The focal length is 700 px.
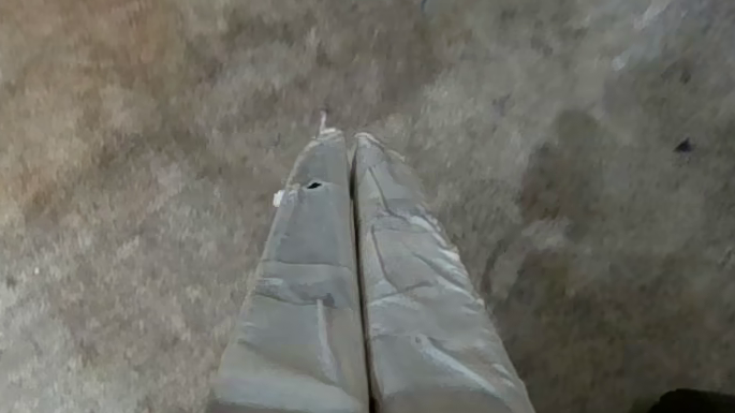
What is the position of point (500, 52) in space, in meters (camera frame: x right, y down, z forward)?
(0.107, -0.128, 0.590)

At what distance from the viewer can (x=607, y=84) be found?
1.974 ft

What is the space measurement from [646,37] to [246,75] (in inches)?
13.21

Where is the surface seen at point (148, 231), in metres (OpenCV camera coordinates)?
(-0.181, 0.021, 0.550)

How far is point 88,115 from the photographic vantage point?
0.54 meters

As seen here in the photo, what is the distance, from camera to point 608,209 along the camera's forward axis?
602mm

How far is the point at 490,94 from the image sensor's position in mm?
589

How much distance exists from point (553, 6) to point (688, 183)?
185 millimetres

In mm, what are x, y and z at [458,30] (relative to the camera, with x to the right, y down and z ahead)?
(73, -146, 585)

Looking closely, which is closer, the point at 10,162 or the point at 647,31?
the point at 10,162

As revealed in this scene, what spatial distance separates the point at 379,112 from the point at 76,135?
0.25m

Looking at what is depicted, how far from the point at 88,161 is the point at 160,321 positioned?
5.67 inches

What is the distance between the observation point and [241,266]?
560 mm

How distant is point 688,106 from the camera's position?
0.61m

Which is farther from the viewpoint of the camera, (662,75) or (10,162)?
(662,75)

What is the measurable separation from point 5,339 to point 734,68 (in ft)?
2.12

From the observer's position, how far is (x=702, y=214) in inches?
24.10

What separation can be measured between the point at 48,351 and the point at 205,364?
12.9 cm

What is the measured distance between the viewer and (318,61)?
0.57 meters

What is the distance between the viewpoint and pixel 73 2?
1.779 ft
